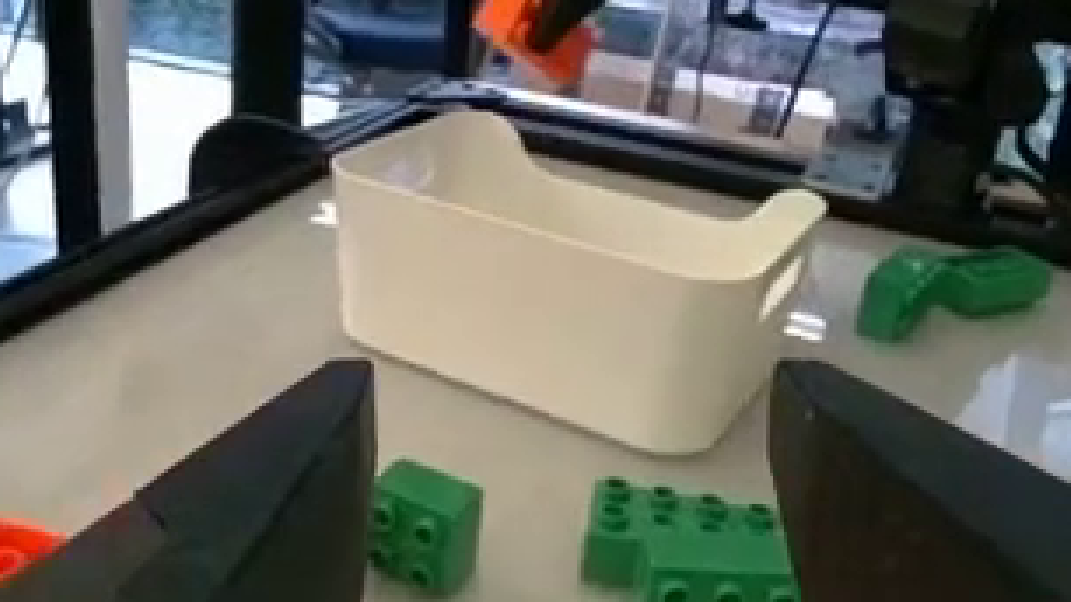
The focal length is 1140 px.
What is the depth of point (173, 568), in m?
0.067
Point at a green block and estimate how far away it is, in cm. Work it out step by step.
Location: (425, 519)
Edges: (414, 587), (434, 470)
Size in pixels = √((434 − 414)² + (587 − 470)²) = 119 px
True size ≈ 3.8 cm
Depth = focal length × true size / size in pixels = 1140 × 3.8 / 119 = 36.4 cm
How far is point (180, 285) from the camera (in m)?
0.562
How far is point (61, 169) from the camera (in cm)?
250.3
